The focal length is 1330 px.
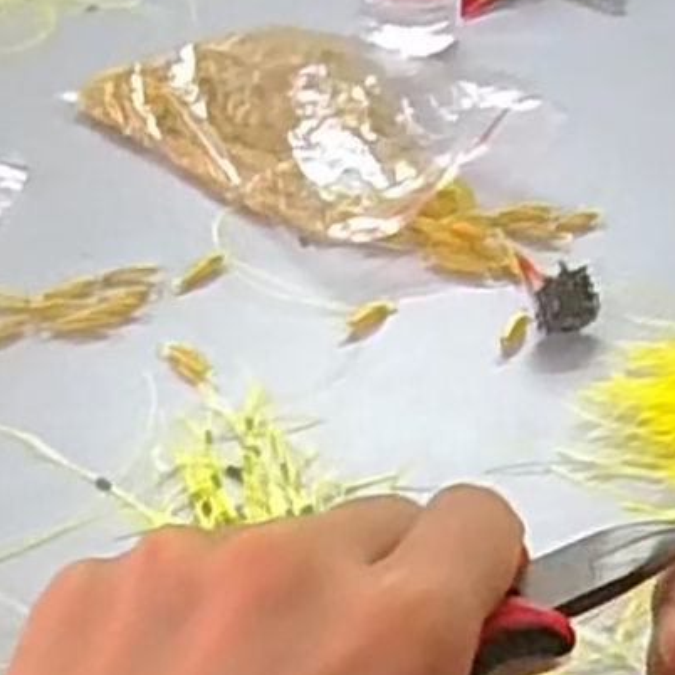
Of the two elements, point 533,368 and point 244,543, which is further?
point 533,368

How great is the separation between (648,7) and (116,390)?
0.477 meters

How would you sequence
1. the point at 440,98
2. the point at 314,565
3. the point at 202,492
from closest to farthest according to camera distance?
1. the point at 314,565
2. the point at 202,492
3. the point at 440,98

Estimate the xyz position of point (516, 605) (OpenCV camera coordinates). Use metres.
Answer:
(0.034, 0.051, 0.255)

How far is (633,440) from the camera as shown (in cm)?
47.3

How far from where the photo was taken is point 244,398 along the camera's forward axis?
0.483 meters

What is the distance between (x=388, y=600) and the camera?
222mm

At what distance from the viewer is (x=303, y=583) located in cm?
22.4

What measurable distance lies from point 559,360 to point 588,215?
0.107 metres

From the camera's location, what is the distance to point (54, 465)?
45.1cm

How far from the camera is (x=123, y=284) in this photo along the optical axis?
0.543 metres

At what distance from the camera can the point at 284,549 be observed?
0.229 m

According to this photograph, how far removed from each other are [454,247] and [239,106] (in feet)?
0.496

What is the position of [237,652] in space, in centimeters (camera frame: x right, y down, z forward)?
(-1.7, 5.2, 22.0)

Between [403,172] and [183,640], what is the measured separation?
14.69 inches

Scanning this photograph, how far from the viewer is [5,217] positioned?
57.8 centimetres

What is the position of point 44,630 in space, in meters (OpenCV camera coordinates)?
(-0.053, 0.053, 0.240)

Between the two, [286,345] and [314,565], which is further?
[286,345]

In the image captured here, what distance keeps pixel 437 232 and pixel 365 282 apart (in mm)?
50

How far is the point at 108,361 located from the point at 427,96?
206 millimetres

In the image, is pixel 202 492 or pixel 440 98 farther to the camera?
pixel 440 98

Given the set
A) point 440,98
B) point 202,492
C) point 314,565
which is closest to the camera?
point 314,565

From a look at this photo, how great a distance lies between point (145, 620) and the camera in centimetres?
22.9
